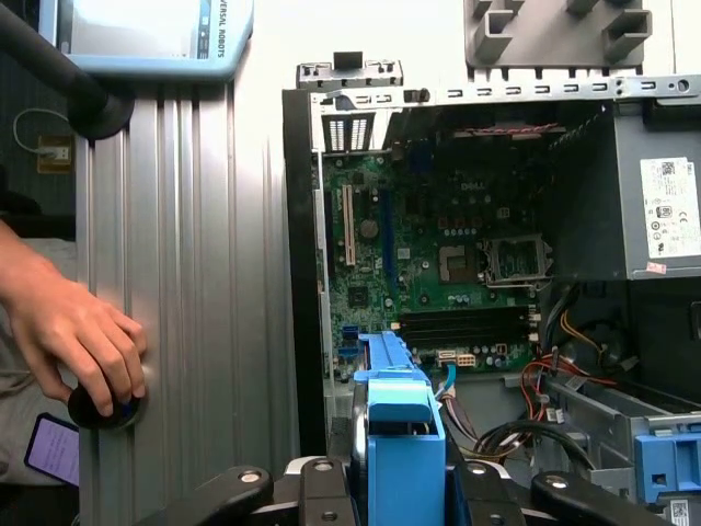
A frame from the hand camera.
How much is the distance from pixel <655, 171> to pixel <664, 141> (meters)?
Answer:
0.024 m
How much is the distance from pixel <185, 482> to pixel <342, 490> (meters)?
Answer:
0.454 m
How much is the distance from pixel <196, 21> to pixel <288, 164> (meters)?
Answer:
0.267 m
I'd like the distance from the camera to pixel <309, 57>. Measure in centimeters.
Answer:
49.4 cm
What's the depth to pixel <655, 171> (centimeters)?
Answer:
33.6 cm
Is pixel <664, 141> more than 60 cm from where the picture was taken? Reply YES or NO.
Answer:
NO
